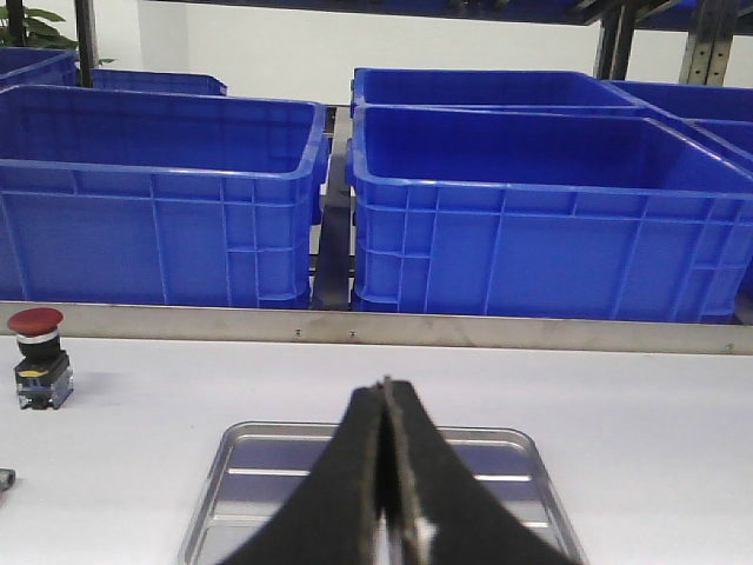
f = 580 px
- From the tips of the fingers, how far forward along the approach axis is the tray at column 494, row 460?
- 26.3 centimeters
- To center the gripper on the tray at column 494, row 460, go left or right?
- Right
